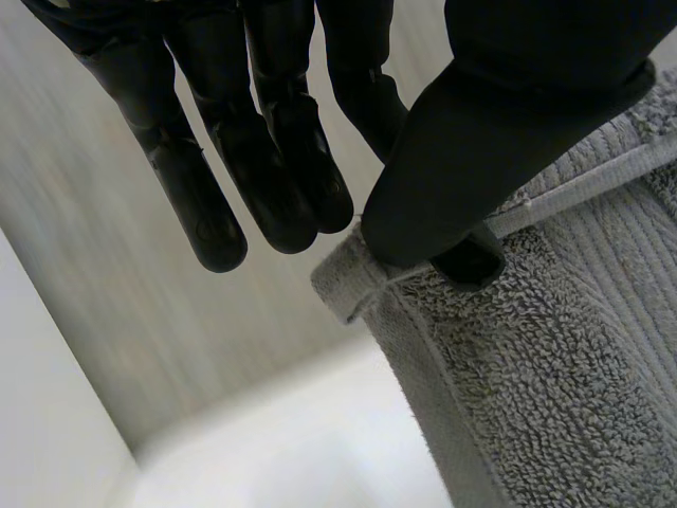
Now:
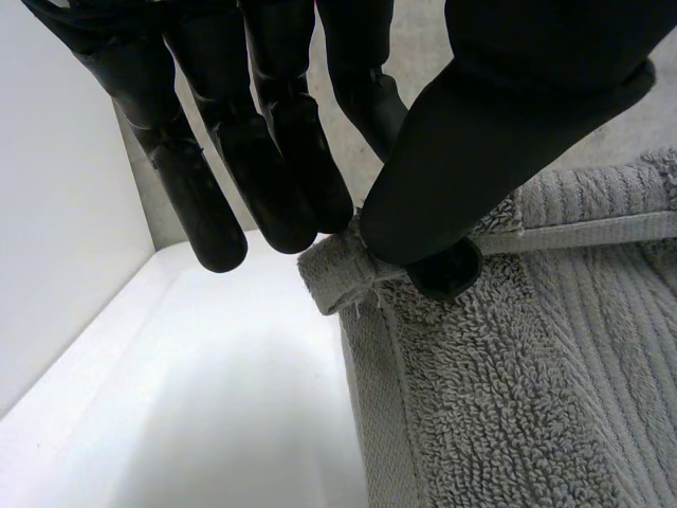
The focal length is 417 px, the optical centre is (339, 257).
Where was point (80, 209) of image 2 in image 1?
[22, 476]
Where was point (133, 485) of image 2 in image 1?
out of view
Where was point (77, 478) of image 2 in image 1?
out of view
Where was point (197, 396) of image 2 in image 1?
out of view
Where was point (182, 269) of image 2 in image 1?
[163, 493]
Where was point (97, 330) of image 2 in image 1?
out of view
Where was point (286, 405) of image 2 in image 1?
out of view
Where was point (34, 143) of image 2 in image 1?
out of view
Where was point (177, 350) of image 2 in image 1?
out of view
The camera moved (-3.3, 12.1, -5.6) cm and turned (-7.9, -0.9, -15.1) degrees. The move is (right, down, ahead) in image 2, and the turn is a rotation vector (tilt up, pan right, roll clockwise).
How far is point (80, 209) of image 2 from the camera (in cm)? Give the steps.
Match in image 1: (22, 476)
Lens distortion: small
Without the rotation = (22, 476) rotated by (7.9, 0.9, 15.1) degrees = (10, 324)
Shift in y = 324 - 209 = 115 px
Pixels from centre = 324 - 257 = 67 px
Depth = (focal length * move down - pixels from centre * move ahead) / shift = (417 * 12.1 - 67 * (-5.6)) / 115 = (5045.7 - (-375.2)) / 115 = 5420.9 / 115 = 47.1 cm
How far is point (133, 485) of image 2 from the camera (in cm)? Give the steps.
Match in image 1: out of view, so can't triangulate
Depth by eye: about 21.3 cm
